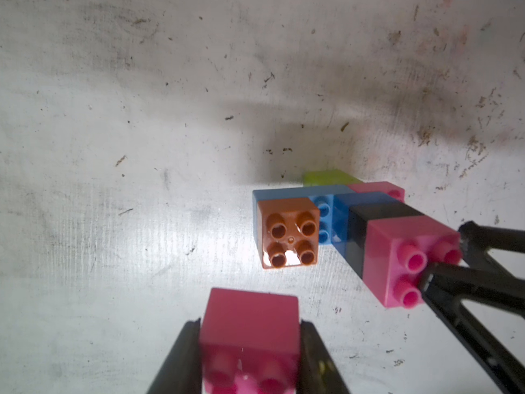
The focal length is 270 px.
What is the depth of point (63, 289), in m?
0.218
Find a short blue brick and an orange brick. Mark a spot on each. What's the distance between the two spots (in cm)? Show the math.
Short blue brick: at (319, 194), depth ≈ 16.7 cm
Orange brick: at (289, 217), depth ≈ 14.7 cm
Gap across the image ≈ 2.4 cm
Depth gap = 16.7 - 14.7 = 2.0 cm
Straight-line distance = √(gap across the image² + depth gap²) = √(2.4² + 2.0²) = 3.1 cm
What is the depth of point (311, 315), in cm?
25.6
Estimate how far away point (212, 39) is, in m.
0.188
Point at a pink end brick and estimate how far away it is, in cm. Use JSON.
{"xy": [248, 336], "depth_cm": 9.0}
